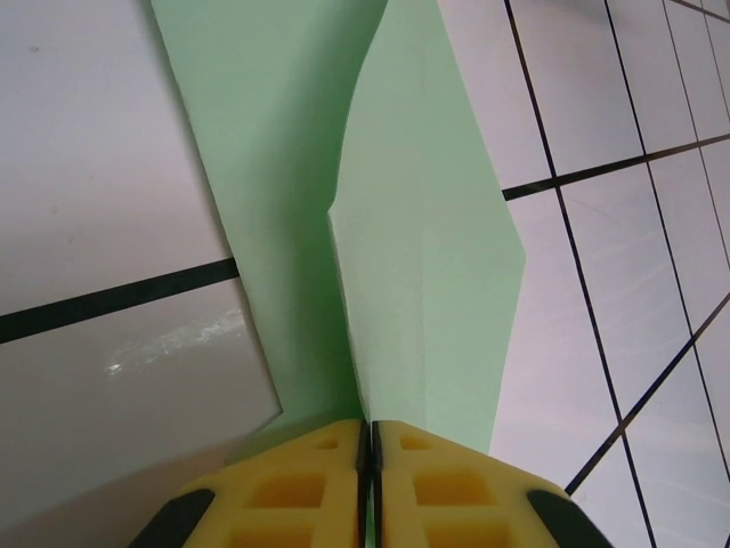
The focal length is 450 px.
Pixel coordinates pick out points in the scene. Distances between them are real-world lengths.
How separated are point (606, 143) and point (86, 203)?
211 mm

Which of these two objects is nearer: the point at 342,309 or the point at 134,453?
the point at 134,453

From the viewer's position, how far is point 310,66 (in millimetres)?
105

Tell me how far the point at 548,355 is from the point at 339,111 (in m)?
0.105

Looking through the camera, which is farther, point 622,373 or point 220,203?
point 622,373

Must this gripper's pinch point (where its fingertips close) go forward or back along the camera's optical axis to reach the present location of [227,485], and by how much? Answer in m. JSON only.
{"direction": "back", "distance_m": 0.028}

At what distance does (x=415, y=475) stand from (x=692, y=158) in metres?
0.313

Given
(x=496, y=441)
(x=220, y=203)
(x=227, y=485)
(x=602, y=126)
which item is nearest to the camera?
(x=227, y=485)

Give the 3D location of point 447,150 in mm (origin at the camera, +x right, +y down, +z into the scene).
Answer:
(25, -37, 132)

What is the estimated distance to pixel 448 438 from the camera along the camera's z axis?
11.7cm

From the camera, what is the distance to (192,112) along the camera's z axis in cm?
8.8

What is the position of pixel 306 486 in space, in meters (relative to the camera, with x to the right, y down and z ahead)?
(-0.009, 0.034, 0.072)

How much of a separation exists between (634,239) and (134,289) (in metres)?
0.215

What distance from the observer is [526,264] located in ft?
0.498

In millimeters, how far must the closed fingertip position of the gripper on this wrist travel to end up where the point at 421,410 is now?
21

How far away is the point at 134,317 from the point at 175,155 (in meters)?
0.031

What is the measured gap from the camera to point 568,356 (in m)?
0.161

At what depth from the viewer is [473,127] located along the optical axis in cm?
14.3

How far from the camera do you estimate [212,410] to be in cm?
8.3

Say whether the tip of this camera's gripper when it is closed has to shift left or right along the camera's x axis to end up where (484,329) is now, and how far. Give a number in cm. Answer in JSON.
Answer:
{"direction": "right", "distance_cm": 3.4}

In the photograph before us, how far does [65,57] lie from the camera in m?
0.076

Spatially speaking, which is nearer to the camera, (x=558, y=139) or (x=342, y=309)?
(x=342, y=309)

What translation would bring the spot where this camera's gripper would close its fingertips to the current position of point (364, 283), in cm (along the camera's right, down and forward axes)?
(-0.1, -3.3, 1.1)

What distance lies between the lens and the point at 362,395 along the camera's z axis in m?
0.099

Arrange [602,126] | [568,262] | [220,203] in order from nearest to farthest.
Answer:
[220,203] < [568,262] < [602,126]

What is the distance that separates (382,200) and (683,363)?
206 mm

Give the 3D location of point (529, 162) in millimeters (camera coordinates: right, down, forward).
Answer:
(60, -41, 162)
